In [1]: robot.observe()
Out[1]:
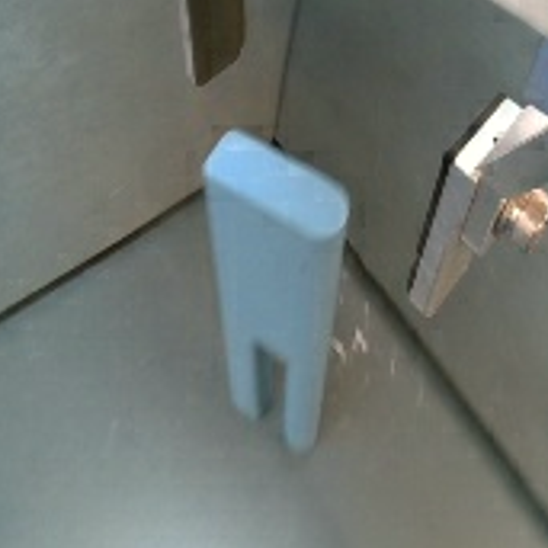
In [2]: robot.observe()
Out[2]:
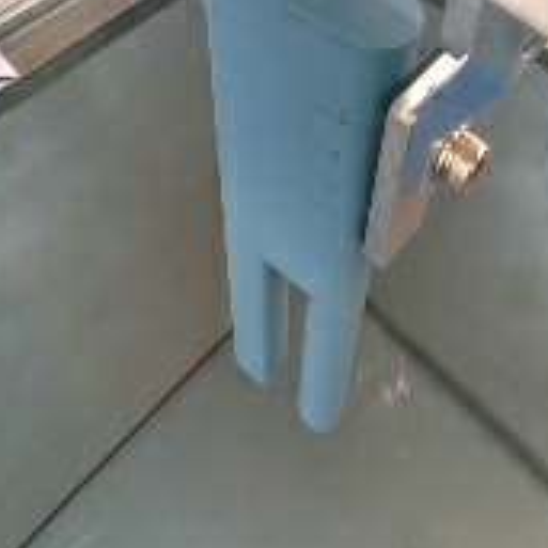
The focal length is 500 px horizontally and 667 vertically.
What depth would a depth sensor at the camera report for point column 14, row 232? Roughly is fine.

15 in.

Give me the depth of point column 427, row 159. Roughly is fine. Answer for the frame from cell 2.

4 in.

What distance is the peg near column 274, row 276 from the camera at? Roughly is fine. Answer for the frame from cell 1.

8 in.

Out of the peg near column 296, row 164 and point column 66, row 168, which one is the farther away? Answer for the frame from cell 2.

Point column 66, row 168.

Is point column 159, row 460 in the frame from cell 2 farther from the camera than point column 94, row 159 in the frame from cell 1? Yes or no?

Yes.

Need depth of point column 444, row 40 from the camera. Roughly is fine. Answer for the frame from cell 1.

12 in.

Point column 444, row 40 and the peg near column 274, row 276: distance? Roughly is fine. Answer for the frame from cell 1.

8 in.

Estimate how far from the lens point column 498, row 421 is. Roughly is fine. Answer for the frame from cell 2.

16 in.

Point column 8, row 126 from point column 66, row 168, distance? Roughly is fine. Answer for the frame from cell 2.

2 in.

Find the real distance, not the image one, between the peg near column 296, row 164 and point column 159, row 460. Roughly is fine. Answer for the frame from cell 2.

13 in.

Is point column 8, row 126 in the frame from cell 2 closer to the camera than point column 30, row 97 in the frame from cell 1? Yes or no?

No.

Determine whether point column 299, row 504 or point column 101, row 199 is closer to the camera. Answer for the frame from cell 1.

Point column 299, row 504.

